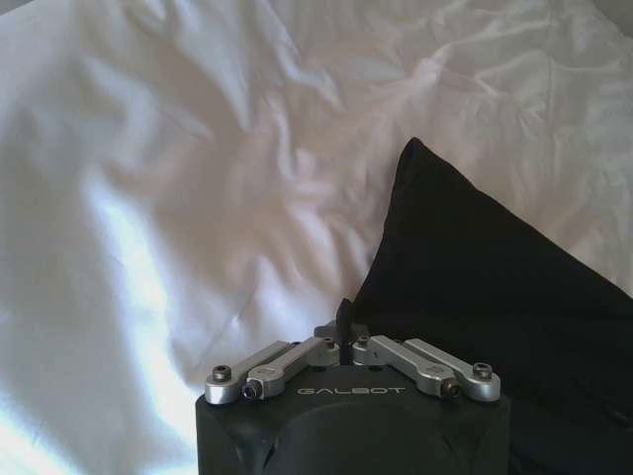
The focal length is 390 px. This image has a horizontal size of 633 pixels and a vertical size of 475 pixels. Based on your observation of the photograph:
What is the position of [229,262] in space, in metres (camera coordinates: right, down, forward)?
(-0.052, 0.012, 0.228)

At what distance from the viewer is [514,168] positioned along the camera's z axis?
43.3cm

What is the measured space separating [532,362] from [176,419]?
257mm

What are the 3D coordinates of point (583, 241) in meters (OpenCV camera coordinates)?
(0.299, -0.001, 0.439)

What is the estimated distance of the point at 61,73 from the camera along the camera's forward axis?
7.87 inches

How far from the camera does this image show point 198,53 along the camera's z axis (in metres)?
0.27

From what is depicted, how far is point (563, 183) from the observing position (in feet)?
1.55

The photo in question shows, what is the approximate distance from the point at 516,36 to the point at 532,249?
529 millimetres

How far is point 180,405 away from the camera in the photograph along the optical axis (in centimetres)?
18.9

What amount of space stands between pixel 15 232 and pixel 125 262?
0.153ft

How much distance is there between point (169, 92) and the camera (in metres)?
0.24

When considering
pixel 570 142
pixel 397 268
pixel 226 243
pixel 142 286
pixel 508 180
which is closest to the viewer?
pixel 142 286

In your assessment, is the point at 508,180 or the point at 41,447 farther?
the point at 508,180

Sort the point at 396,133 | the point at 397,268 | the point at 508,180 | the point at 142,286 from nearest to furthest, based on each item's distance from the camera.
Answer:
1. the point at 142,286
2. the point at 397,268
3. the point at 396,133
4. the point at 508,180

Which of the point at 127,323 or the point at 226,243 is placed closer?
the point at 127,323

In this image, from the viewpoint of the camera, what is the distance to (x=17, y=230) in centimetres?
17.1

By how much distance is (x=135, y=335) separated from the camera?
18.9 cm

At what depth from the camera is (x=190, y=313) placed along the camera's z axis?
0.672ft

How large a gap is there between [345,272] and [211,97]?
0.503 ft

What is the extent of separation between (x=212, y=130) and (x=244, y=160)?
0.096ft

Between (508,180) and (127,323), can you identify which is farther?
(508,180)

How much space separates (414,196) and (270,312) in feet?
0.50

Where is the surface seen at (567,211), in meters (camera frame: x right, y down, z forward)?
(0.289, -0.037, 0.451)
